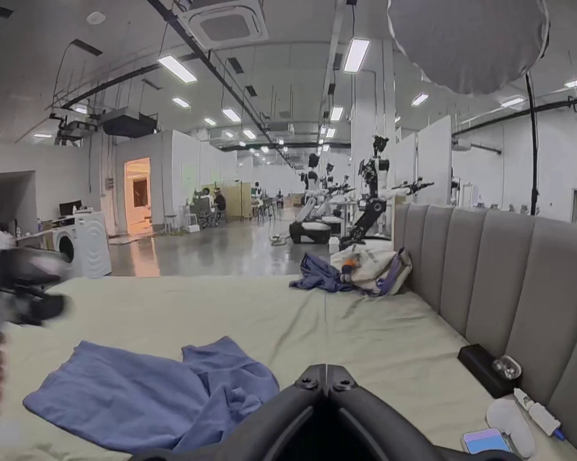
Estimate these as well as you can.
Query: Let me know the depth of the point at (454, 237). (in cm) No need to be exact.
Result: 61 cm.
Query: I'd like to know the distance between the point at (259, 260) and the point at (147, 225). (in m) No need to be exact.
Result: 5.58 m.
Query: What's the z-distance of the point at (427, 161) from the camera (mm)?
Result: 2765 mm.
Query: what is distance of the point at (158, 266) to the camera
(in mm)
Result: 3369 mm.
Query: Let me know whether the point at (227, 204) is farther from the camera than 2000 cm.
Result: No.
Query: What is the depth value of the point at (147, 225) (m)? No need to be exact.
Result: 7.22 m.
